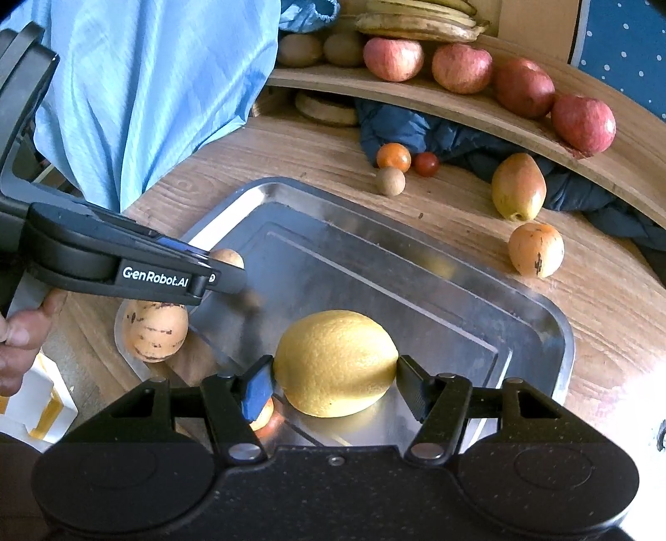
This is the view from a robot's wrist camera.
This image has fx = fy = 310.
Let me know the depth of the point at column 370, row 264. Close to 23.4 centimeters.
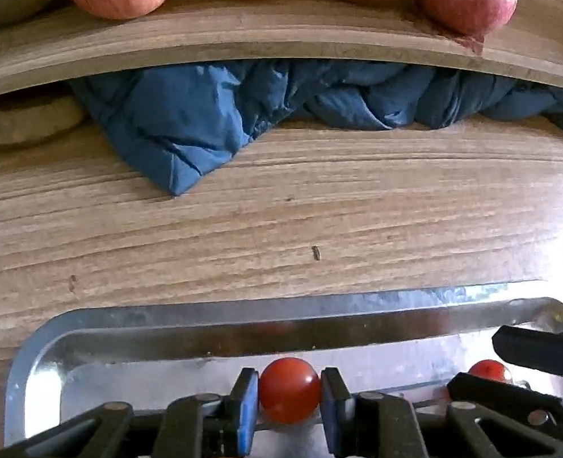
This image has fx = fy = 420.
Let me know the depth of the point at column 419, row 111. Close to 28.1 centimeters.
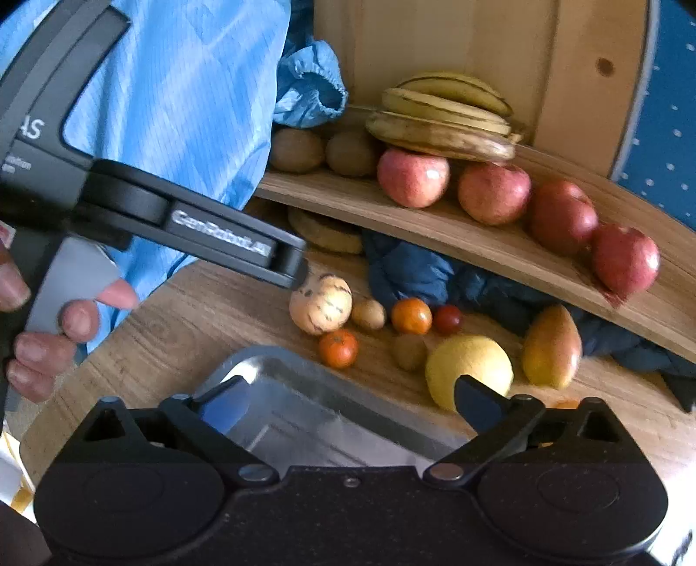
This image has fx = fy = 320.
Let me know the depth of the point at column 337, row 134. Close to 31.1 centimeters.
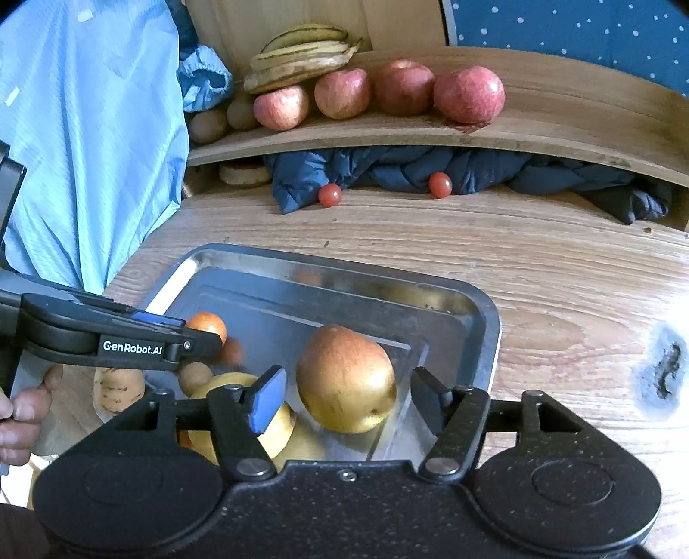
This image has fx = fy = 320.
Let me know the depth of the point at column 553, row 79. Close to 24.5 centimeters.
